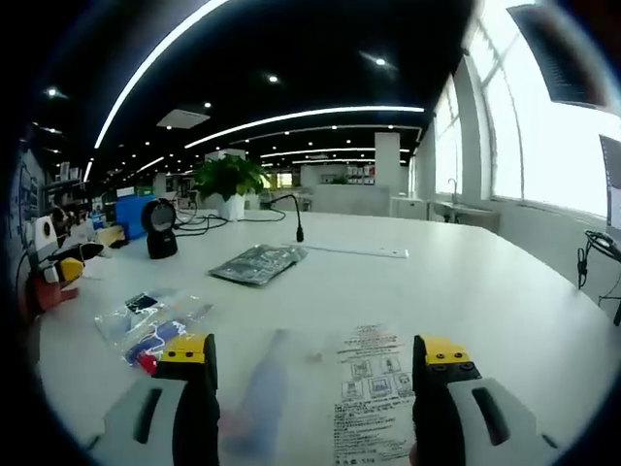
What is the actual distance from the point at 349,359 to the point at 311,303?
0.101 metres

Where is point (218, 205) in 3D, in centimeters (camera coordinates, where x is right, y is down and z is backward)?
(-49.5, -16.4, -88.6)

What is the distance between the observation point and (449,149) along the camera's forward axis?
8.583ft

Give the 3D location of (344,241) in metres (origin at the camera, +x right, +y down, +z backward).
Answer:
(0.057, 0.004, -0.525)

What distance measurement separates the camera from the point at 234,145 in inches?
202.33

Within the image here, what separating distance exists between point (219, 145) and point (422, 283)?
6373 mm

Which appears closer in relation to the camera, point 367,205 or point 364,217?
point 364,217

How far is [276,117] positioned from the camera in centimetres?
384.4

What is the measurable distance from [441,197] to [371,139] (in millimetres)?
3003

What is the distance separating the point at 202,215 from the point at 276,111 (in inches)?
150.49

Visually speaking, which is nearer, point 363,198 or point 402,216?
point 363,198

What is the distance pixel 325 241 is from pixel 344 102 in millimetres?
4132

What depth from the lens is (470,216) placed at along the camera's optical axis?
4.611ft

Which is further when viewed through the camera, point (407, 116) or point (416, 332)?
point (407, 116)

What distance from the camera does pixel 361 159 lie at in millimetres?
5093

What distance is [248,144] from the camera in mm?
5122

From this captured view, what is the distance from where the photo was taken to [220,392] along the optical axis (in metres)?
0.104

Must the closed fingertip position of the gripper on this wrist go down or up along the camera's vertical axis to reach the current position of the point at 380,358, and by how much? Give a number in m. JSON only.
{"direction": "down", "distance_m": 0.046}

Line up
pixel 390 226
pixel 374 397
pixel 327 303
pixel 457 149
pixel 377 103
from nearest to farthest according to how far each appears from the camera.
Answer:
pixel 374 397 → pixel 327 303 → pixel 390 226 → pixel 457 149 → pixel 377 103

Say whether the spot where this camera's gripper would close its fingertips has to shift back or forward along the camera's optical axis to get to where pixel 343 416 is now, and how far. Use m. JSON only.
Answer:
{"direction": "back", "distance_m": 0.033}

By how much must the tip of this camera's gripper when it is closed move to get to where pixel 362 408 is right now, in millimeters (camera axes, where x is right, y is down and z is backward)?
(15, 56, 27)

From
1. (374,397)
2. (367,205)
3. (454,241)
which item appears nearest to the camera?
(374,397)

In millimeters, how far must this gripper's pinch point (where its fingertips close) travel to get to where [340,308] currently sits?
108

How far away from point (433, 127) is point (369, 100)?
57.61 inches

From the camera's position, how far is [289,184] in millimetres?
4920

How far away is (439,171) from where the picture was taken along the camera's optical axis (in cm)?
333.1

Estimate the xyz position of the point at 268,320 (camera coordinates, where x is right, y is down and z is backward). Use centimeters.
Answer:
(-5.8, 8.7, -20.4)
